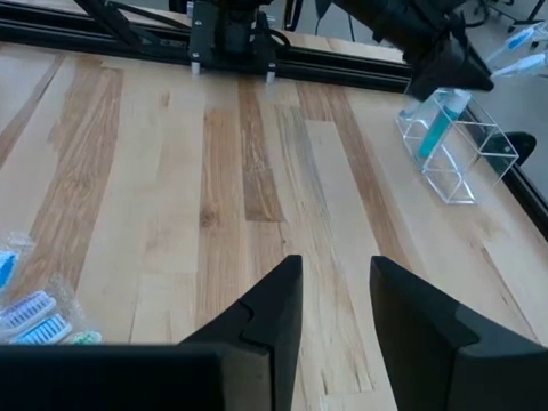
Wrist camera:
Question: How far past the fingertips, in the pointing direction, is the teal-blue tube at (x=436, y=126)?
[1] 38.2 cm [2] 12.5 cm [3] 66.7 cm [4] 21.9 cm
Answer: [1]

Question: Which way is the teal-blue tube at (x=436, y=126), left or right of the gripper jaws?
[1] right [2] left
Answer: [1]

